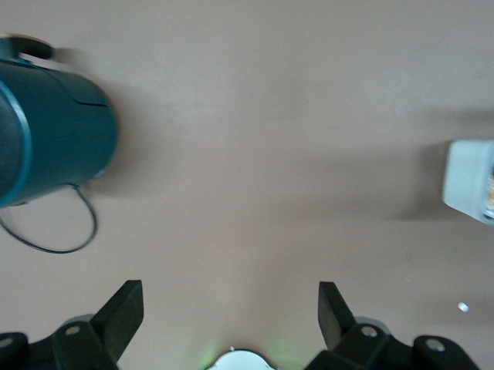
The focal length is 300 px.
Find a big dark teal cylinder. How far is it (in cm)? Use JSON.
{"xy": [62, 136], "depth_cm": 45.4}
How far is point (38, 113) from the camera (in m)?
0.409
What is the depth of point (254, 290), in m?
0.697
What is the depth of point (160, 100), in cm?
61.5
